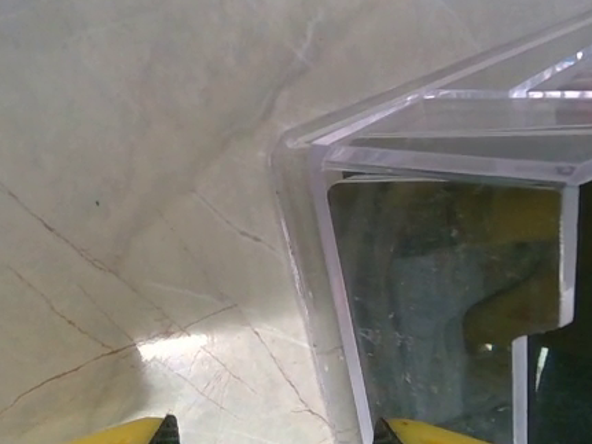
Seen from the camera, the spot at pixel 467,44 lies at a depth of 11.2 cm.
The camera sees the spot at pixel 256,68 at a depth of 9.0 cm.
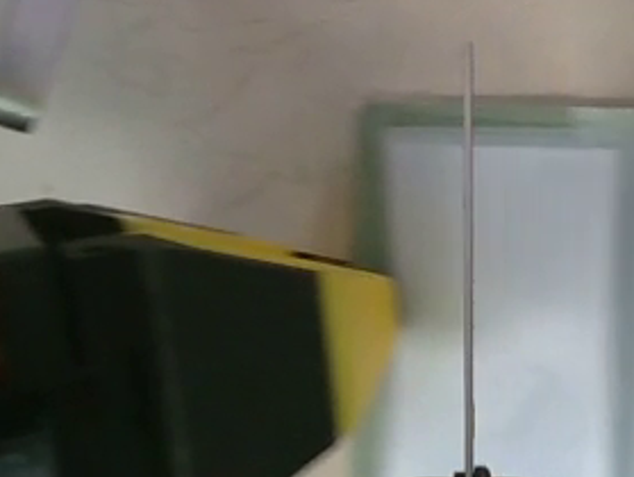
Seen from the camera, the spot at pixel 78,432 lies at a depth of 16.4 cm.
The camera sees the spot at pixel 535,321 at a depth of 19.7 cm.
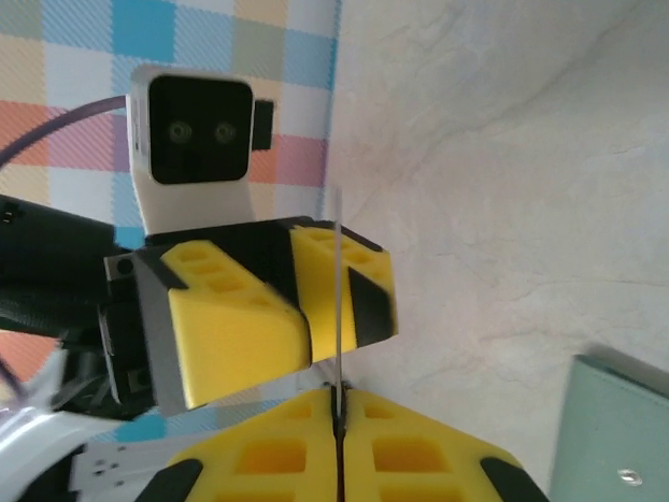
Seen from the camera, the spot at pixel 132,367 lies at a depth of 16.7 cm.
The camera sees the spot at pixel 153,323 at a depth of 13.2 cm.
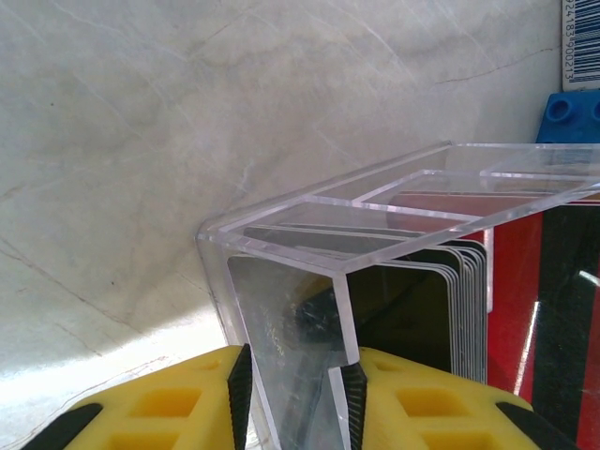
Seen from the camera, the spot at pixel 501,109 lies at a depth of 14.1 cm.
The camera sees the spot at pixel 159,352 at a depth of 10.5 cm.
